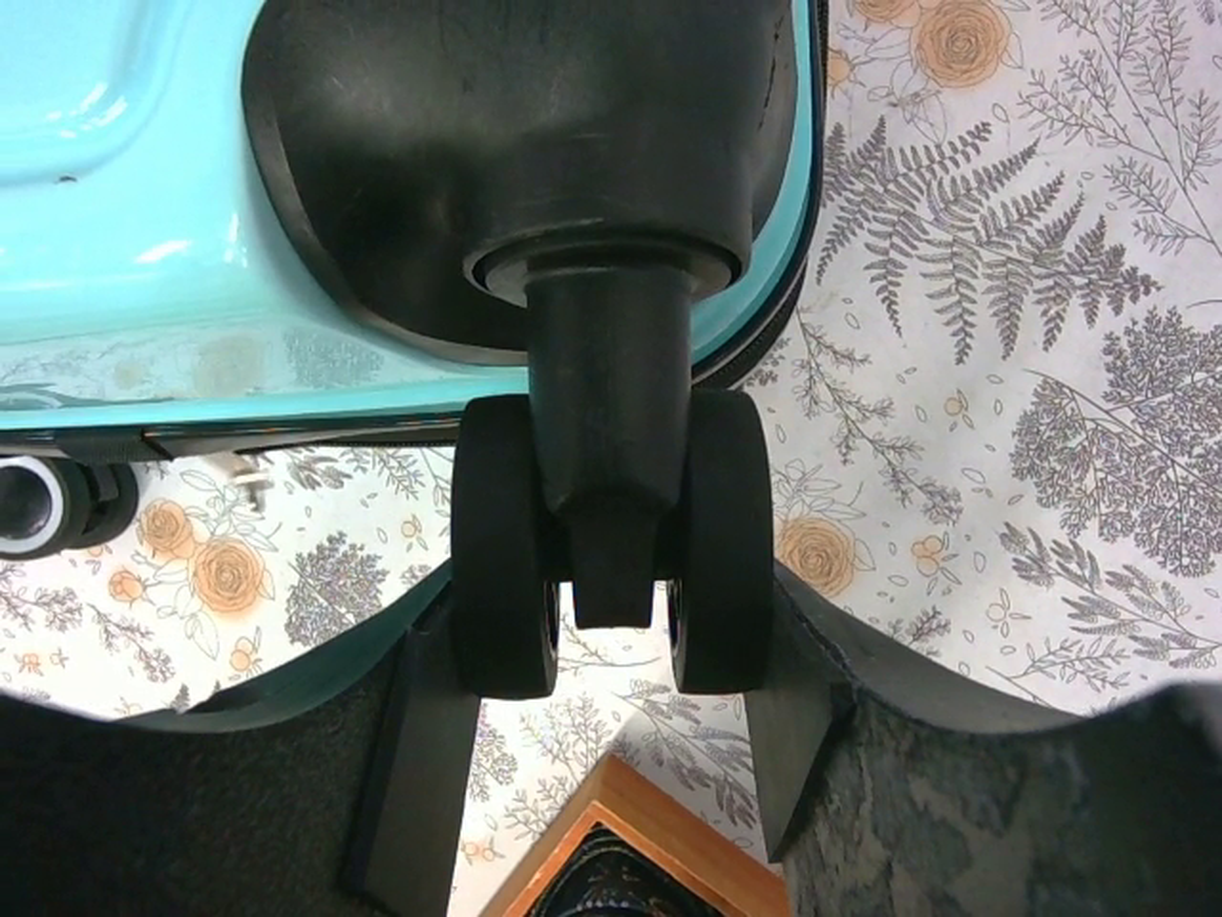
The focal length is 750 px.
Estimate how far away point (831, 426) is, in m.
0.339
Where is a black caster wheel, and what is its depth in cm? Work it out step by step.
Pixel: (506, 600)
Endpoints: (500, 398), (508, 698)
Span in pixels = √((508 - 500)² + (698 - 398)²) = 300 px
True span ≈ 4.9 cm
Distance from the camera = focal length · true span / span in pixels = 750 · 4.9 / 300 = 12.3 cm
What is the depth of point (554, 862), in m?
0.314
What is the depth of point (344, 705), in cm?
7.3
